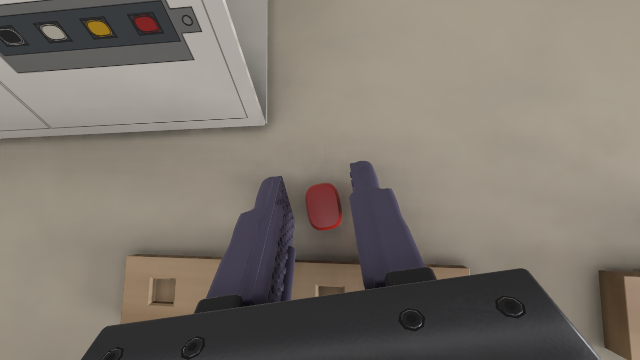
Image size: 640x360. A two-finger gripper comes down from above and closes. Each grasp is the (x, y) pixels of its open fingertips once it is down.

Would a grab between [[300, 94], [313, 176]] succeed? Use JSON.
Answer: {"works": false, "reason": "misses"}

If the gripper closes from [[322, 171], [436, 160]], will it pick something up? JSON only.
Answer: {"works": false, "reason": "finger_hits_object"}

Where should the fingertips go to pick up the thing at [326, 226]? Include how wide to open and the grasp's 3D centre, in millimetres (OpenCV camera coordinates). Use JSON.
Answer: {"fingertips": [[292, 209], [360, 205]], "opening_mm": 40, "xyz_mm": [4, 16, 177]}

